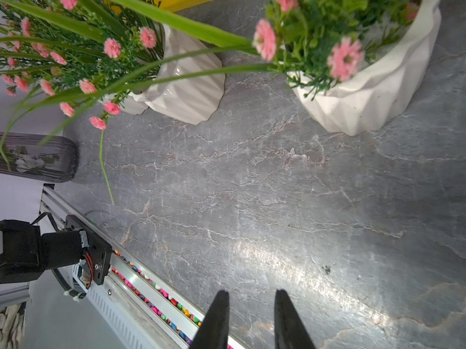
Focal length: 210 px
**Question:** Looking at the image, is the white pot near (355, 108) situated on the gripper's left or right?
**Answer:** right

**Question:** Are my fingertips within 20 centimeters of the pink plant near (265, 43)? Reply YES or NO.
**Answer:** YES

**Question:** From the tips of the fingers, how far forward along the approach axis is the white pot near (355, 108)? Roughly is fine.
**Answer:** about 3 inches

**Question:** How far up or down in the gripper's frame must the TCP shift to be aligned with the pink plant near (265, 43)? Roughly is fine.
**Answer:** 4 inches up

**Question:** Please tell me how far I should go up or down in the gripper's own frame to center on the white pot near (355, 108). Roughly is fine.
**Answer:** 3 inches up

